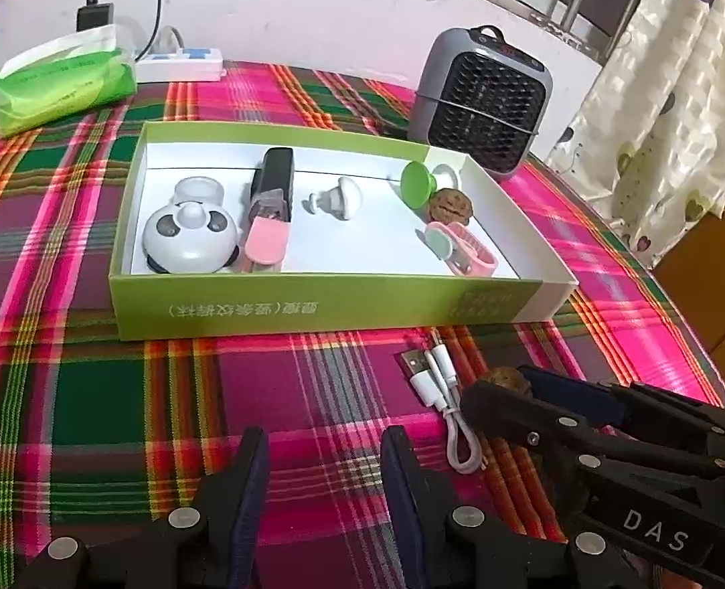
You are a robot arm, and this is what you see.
how far away is the spot at <21, 104> from the spot at <468, 540>
Measure in inches. Tell me briefly.
Answer:
Roughly 15.6 inches.
Quick one: depth of the spot at <549, 337>? Measure in inches. Tell me briefly.
Answer:
Maybe 9.3 inches.
Roughly how far is the spot at <135, 557> from the spot at <549, 337> in the actual scene? Measure in inches. Tell me briefly.
Answer:
Looks like 9.5 inches.
Please identify which of the spot at <135, 557> and the spot at <517, 258> is nearest the camera. Answer in a sentence.
Answer:
The spot at <135, 557> is closer to the camera.
camera-to-spot at <119, 426> minus camera-to-spot at <468, 540>? Measure in inches. Answer in a sentence.
Answer:
My estimate is 2.2 inches.
